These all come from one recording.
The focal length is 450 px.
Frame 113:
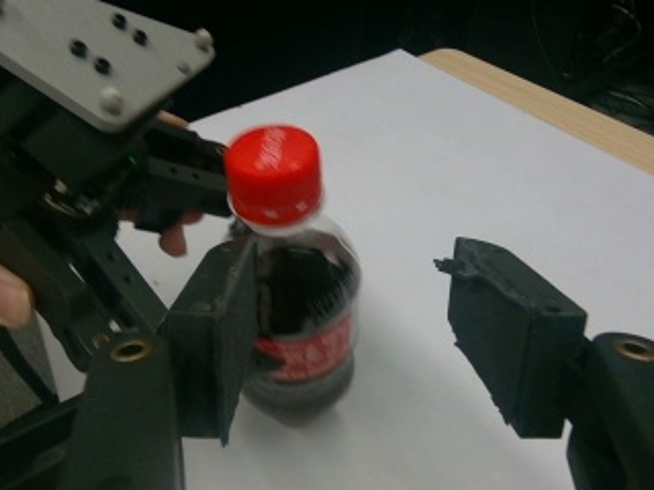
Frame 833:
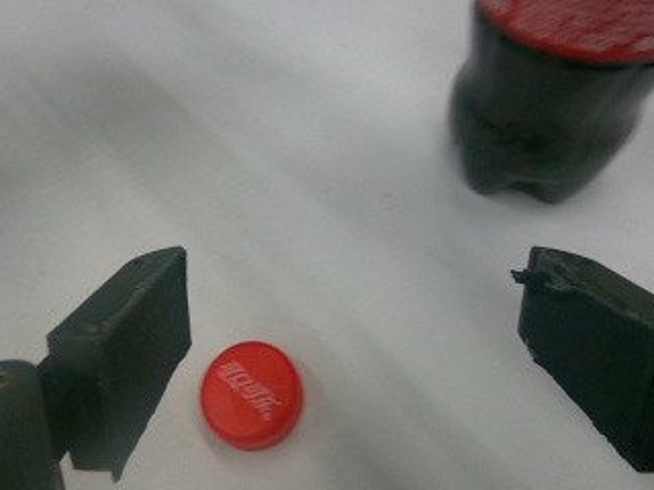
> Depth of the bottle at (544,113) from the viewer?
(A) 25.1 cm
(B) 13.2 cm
(B) 13.2 cm
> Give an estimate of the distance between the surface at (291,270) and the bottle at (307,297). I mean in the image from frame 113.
1.2 cm.
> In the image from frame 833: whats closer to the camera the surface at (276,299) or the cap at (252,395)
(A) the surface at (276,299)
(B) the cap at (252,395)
(B) the cap at (252,395)
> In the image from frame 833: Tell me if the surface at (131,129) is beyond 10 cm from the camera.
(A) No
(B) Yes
(B) Yes
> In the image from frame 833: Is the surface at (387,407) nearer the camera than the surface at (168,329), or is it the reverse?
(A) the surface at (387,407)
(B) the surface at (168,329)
(B) the surface at (168,329)
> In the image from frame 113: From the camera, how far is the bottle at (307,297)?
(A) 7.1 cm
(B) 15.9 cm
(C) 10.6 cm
(B) 15.9 cm
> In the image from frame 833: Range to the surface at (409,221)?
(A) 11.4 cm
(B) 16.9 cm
(B) 16.9 cm
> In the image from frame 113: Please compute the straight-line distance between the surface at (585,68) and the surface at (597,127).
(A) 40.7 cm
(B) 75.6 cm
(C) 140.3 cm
(C) 140.3 cm
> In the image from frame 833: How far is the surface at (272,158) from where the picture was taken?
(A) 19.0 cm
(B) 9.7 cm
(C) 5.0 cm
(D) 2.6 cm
(A) 19.0 cm
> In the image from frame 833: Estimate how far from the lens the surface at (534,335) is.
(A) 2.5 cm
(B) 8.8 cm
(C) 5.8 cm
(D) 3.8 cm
(B) 8.8 cm
